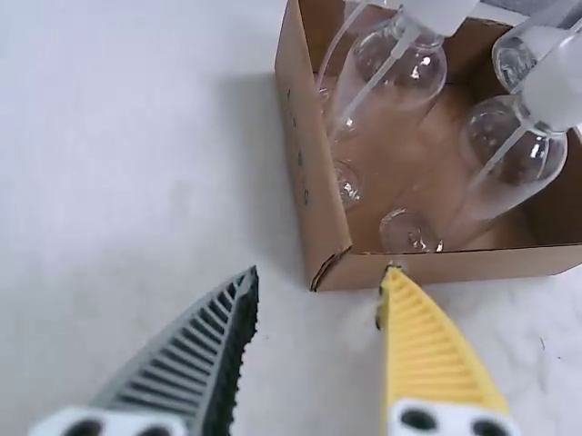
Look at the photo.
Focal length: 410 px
- Can you tell how far the surface at (49,285) is from the camera?
1. 18.6 cm 2. 34.8 cm 3. 9.9 cm
- 1
- If I'm looking through this camera, how far away is the surface at (479,392)?
1. 0.9 cm 2. 1.9 cm 3. 8.3 cm 4. 3.9 cm
- 3
- How far is the surface at (261,194) from me, looking through this camera?
1. 10.9 cm 2. 5.2 cm 3. 22.8 cm
- 3
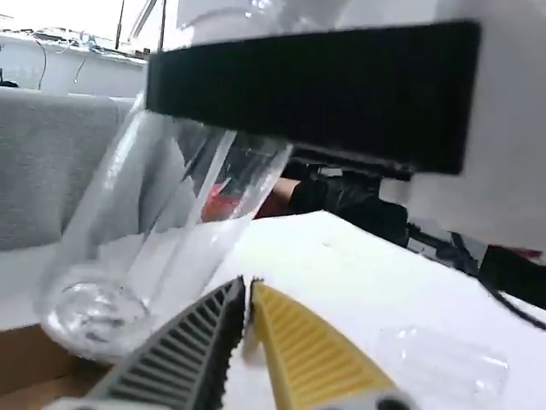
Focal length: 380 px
- Can you tell how far the surface at (6,133) is from the camera?
1. 81.8 cm 2. 20.5 cm 3. 40.9 cm
- 3
- If I'm looking through this camera, how far away is the surface at (359,295)?
1. 44.7 cm 2. 25.1 cm
- 1
- How far is the surface at (235,332) from me, looking through this camera?
1. 21.6 cm 2. 41.8 cm 3. 5.8 cm 4. 11.2 cm
- 4
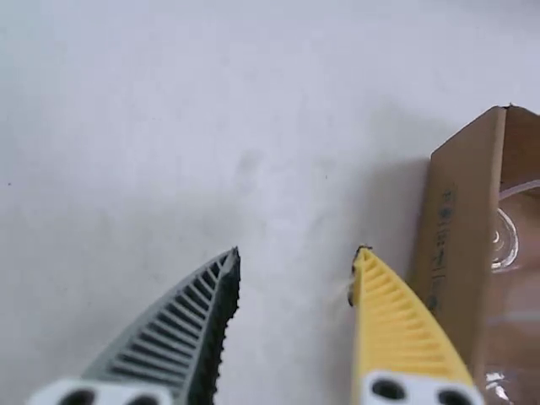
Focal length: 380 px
- Can you tell how far the surface at (393,247) is from the camera?
1. 10.0 cm 2. 5.2 cm 3. 19.4 cm 4. 2.7 cm
- 3
- If I'm looking through this camera, how far away is the surface at (56,359)?
1. 6.0 cm 2. 9.7 cm 3. 25.0 cm 4. 15.6 cm
- 4
- How far is the surface at (132,345) from me, looking through this camera?
1. 12.4 cm 2. 8.7 cm
- 2
